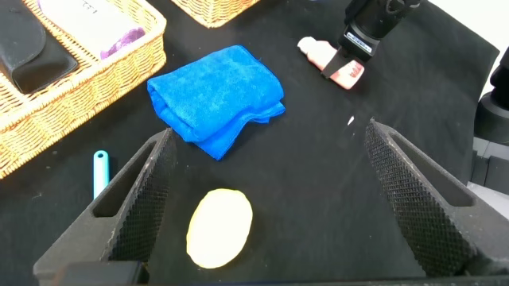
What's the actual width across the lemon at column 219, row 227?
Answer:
That'd be about 5.9 centimeters.
